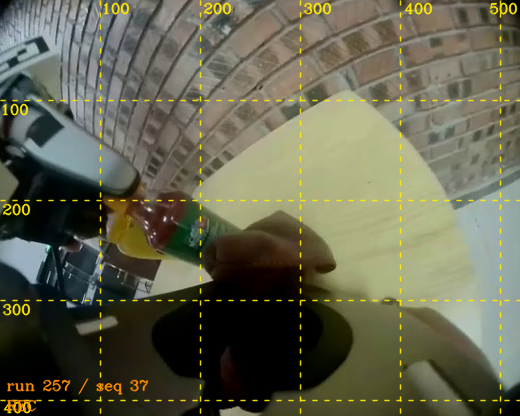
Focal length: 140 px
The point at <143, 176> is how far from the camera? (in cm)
About 56.5 centimeters
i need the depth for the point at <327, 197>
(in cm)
About 14.3 centimeters
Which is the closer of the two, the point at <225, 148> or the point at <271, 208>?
The point at <271, 208>
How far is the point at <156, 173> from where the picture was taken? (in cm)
About 53.8 centimeters
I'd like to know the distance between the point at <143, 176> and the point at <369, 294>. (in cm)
About 82.5 centimeters
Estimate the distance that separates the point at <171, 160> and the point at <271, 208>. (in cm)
About 47.6 centimeters
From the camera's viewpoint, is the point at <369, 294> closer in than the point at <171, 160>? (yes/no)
Yes
